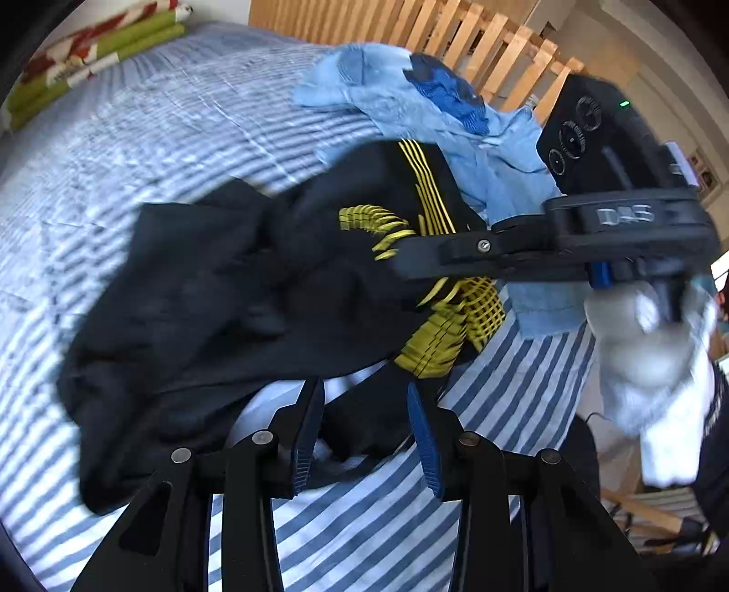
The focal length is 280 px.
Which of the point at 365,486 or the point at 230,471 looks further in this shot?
the point at 365,486

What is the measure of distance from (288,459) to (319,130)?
36.5 centimetres

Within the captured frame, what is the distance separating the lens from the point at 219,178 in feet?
0.778

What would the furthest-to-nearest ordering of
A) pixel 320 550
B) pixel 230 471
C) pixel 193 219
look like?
pixel 193 219 > pixel 320 550 > pixel 230 471

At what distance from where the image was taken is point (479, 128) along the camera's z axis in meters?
0.371

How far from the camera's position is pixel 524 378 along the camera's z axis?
23.5 centimetres

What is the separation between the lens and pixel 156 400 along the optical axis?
150 millimetres

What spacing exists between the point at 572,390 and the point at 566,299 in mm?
111

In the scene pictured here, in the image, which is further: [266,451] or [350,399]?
[350,399]

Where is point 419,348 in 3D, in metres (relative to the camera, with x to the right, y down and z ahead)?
(0.035, 0.024, 0.182)

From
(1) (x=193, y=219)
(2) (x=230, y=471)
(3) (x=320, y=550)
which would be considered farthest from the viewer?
(1) (x=193, y=219)

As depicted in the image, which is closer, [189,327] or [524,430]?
[189,327]

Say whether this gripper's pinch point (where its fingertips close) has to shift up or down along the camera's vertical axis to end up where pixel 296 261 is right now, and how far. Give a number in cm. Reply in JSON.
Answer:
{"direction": "up", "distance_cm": 7.3}

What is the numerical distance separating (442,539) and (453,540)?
1.1 centimetres

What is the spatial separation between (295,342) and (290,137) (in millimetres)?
257

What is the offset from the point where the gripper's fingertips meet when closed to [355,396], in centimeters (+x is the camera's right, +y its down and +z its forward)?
(-0.7, 1.9, 4.2)

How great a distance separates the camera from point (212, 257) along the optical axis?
0.642 feet

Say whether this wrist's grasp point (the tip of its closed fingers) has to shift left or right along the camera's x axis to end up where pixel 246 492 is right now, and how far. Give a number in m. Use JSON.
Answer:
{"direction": "left", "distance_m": 0.029}

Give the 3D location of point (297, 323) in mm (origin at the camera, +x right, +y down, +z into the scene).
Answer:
(-47, 8, 190)

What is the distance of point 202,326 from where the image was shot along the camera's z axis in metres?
0.173

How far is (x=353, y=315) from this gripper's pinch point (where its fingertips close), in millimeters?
71

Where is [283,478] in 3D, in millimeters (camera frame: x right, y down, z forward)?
(-22, 44, 63)

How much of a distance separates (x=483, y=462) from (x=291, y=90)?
20.01 inches

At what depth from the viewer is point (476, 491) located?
5.4 cm

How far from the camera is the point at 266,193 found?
0.797 ft

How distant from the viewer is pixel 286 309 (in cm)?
19.4

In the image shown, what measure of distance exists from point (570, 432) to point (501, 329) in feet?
0.509
